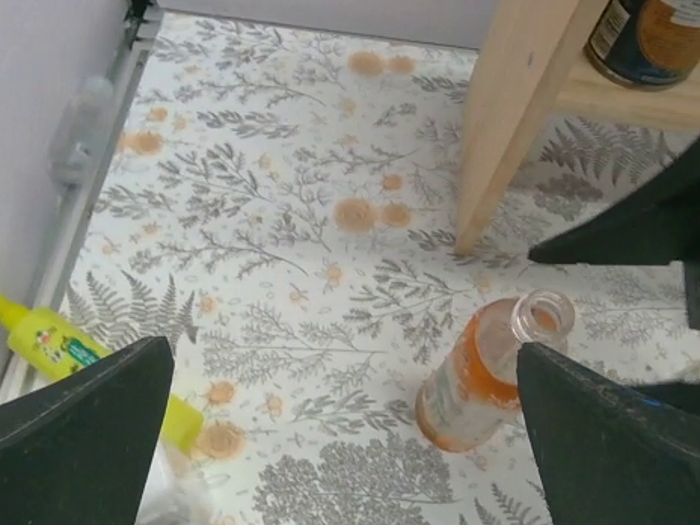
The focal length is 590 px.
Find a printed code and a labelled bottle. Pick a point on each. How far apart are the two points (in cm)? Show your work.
Printed code: at (619, 20), depth ≈ 35.6 cm
Labelled bottle: at (468, 397), depth ≈ 35.8 cm
Difference across the image ≈ 24.6 cm
Depth difference = 35.8 − 35.6 = 0.2 cm
Straight-line distance = √(difference across the image² + depth difference²) = √(24.6² + 0.2²) = 24.6 cm
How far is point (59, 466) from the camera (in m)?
0.096
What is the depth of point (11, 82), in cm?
48.8
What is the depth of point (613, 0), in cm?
35.5
